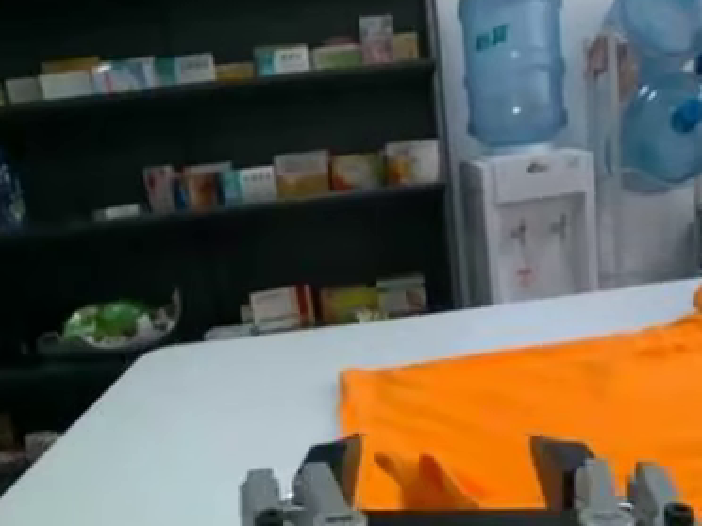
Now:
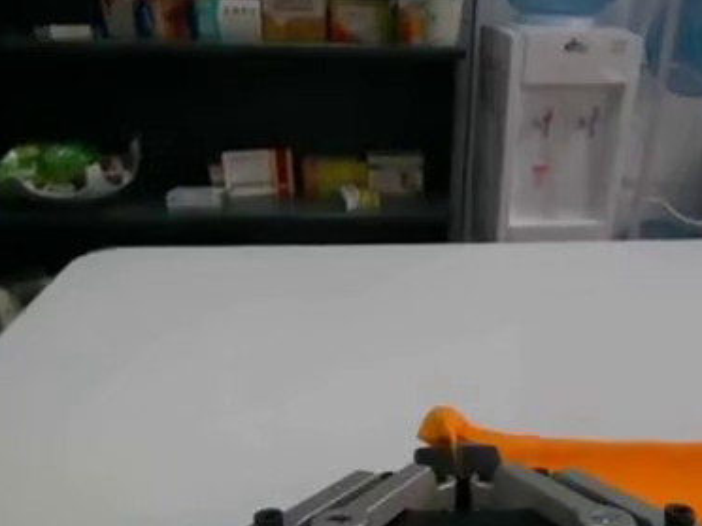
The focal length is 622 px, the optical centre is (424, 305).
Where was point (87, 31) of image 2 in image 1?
[135, 209]
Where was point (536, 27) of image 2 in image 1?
[503, 157]
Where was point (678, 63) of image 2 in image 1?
[628, 168]
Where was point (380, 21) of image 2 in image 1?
[374, 169]
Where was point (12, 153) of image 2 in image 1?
[75, 315]
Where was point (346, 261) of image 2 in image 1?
[330, 336]
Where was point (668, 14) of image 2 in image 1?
[612, 131]
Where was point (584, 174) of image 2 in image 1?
[564, 271]
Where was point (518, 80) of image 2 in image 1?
[491, 201]
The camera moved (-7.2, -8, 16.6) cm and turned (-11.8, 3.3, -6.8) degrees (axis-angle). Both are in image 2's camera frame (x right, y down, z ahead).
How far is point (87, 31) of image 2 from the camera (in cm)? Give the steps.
Match in image 1: (135, 209)
Lens distortion: small
With the camera's turn undone = (135, 209) rotated by (11.8, -3.3, 6.8) degrees = (93, 27)
Disparity in x = 93 - 87 = 6 px, too small to triangulate
Depth by eye ≈ 145.7 cm
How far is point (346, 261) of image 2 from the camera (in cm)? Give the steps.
Match in image 1: (330, 336)
Lens distortion: small
With the camera's turn undone = (330, 336) rotated by (11.8, -3.3, 6.8) degrees = (296, 193)
Disparity in y = 193 - 261 = -68 px
Pixels from centre = 193 - 305 = -112 px
Depth = (focal length · move down - pixels from centre · move ahead) / disparity = (622 · (-8) - (-112) · 16.6) / (-68) = (-4976 - (-1859.2)) / (-68) = -3116.8 / (-68) = 45.8 cm
